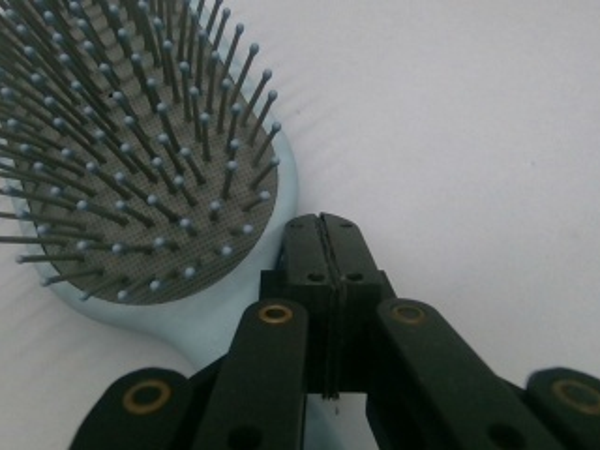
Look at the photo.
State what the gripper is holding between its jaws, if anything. The gripper's jaws are closed with nothing visible between them, just above the handle of a light-blue hairbrush.
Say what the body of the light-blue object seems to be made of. It seems to be made of plastic.
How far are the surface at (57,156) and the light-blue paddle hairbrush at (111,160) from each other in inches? Roughly 0.4 in.
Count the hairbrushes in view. There is one hairbrush.
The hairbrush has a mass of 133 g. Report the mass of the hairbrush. 133 g
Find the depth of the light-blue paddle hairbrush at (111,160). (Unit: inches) Roughly 3.5 in.
